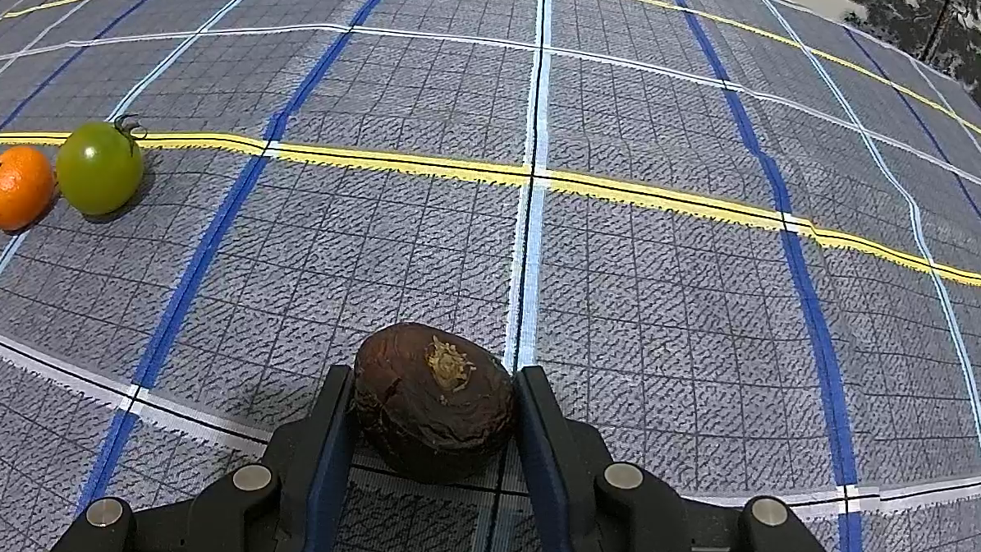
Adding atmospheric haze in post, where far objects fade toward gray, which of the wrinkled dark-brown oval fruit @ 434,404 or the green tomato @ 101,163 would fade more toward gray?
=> the green tomato
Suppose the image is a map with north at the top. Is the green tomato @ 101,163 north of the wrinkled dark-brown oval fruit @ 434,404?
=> yes
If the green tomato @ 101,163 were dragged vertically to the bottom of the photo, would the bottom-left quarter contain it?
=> yes
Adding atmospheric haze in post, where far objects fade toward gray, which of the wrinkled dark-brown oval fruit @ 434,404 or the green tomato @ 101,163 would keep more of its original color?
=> the wrinkled dark-brown oval fruit
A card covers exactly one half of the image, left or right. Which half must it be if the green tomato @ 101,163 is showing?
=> right
